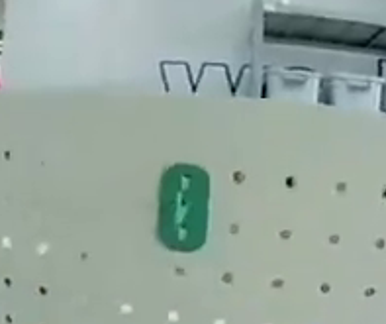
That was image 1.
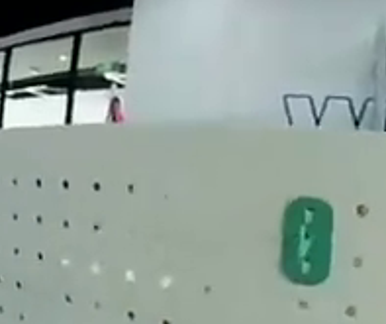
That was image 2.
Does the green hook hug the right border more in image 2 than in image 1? yes
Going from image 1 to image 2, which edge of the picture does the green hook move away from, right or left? left
